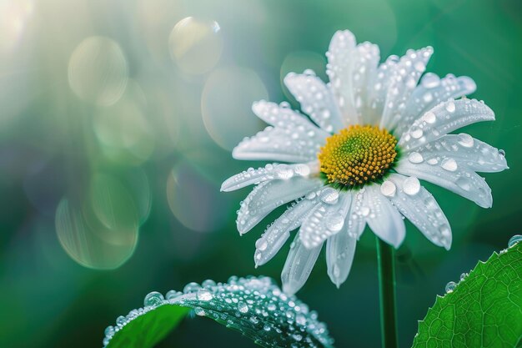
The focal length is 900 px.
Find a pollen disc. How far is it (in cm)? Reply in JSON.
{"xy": [358, 155], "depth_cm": 16.9}
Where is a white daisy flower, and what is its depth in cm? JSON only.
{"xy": [361, 158], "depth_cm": 16.8}
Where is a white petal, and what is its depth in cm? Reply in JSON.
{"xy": [462, 153], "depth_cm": 15.2}
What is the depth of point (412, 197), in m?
0.147
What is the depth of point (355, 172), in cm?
16.7
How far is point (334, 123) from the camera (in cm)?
18.4
